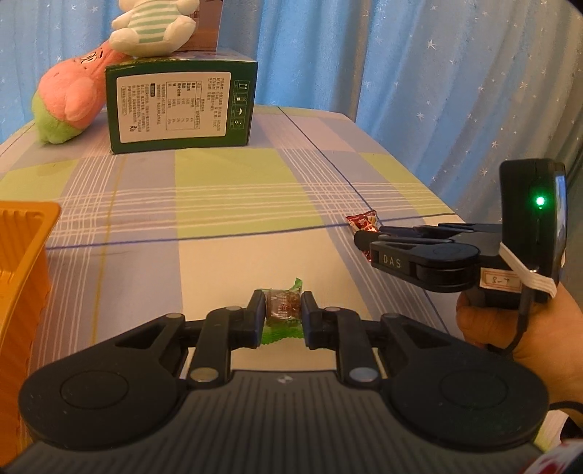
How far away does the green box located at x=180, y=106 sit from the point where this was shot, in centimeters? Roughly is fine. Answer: about 31 centimeters
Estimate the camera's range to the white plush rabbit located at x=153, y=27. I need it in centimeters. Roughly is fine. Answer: about 24 centimeters
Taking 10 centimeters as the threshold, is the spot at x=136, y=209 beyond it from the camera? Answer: yes
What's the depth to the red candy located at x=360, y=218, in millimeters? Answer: about 288 millimeters
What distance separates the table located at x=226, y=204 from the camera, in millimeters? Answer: about 280 millimeters
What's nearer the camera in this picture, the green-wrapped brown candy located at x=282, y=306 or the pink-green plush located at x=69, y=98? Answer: the green-wrapped brown candy
